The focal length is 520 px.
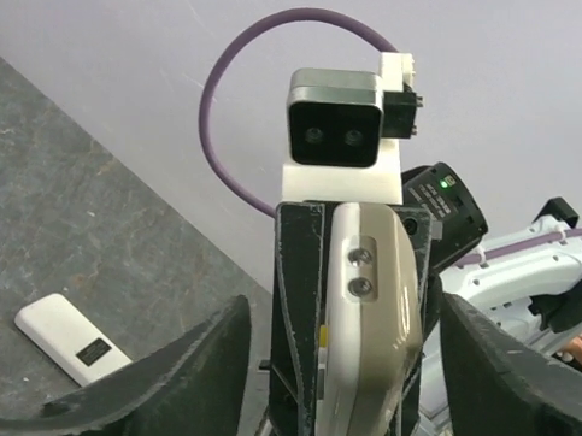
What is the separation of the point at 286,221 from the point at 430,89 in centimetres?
57.3

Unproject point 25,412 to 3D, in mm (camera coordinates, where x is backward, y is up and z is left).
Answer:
(-455, -164, 221)

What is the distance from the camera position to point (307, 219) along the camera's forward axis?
8.95 inches

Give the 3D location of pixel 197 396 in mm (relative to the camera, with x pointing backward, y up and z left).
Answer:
(-87, -30, 15)

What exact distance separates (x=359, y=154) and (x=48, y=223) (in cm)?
50.0

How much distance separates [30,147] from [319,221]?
1.995ft

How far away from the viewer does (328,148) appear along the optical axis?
24.5cm

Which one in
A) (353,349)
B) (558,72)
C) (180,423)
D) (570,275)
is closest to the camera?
(180,423)

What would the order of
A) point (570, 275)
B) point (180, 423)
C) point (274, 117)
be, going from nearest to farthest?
point (180, 423), point (570, 275), point (274, 117)

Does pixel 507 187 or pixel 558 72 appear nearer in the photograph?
pixel 558 72

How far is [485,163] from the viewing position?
29.21 inches

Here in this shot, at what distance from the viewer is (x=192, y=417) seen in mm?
89

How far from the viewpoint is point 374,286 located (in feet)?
0.39

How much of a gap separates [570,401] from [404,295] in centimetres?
4.9

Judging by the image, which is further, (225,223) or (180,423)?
(225,223)

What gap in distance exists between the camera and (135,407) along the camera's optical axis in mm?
78

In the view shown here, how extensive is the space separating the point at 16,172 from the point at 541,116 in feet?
2.25

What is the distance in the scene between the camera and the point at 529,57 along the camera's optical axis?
68.7 cm

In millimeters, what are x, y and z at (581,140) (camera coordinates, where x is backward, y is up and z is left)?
(-700, 111, -412)

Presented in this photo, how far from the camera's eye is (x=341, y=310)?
0.12 metres

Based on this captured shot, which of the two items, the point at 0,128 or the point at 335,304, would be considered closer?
the point at 335,304

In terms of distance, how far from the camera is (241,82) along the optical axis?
79.6cm

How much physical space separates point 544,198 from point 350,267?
71.3 cm
